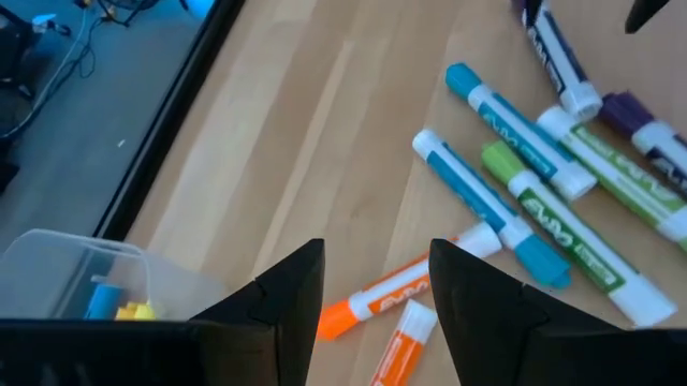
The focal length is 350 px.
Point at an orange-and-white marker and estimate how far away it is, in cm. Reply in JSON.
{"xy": [413, 328], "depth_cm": 19.1}
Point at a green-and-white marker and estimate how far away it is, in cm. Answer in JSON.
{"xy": [633, 186], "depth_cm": 18.3}
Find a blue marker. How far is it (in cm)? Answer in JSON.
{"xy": [547, 267], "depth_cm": 17.6}
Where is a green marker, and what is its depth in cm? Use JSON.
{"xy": [638, 298], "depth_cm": 16.0}
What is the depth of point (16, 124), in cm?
243.6
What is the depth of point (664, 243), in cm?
17.7
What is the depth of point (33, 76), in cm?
262.3
